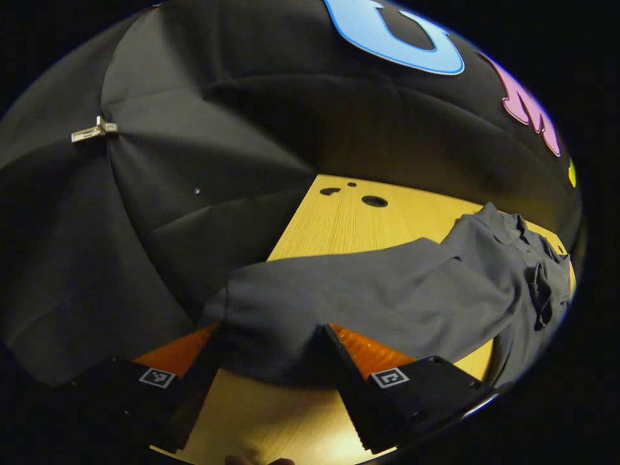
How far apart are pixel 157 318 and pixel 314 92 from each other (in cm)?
67.8

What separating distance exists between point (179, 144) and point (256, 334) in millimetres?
433

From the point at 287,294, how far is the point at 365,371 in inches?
3.95

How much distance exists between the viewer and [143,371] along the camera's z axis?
5.1 centimetres

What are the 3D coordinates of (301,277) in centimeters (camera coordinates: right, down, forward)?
(-0.7, 4.7, 18.5)

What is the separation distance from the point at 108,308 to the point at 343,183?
2.104ft

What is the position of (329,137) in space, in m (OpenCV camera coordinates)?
(0.052, -0.244, 0.425)

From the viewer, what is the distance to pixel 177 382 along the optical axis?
0.06 m

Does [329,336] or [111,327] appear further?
[111,327]

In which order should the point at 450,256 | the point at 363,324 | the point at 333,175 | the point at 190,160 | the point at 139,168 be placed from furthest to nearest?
the point at 333,175 > the point at 190,160 > the point at 139,168 > the point at 450,256 > the point at 363,324

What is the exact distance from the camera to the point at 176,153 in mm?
342

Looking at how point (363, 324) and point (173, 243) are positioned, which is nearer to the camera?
point (363, 324)

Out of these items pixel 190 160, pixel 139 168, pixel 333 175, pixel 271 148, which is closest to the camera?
pixel 139 168

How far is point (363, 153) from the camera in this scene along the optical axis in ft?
1.46

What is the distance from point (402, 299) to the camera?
0.18 m

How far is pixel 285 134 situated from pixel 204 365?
0.49 m

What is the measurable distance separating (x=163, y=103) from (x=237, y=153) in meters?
0.23

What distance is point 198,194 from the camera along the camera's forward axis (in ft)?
1.33

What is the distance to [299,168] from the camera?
19.54 inches

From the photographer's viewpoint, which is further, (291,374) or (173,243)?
(173,243)

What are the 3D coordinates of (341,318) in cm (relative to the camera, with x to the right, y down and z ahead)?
(2.9, 8.1, 15.9)

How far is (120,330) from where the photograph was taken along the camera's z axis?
0.867 feet

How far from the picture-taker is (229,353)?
12.8cm
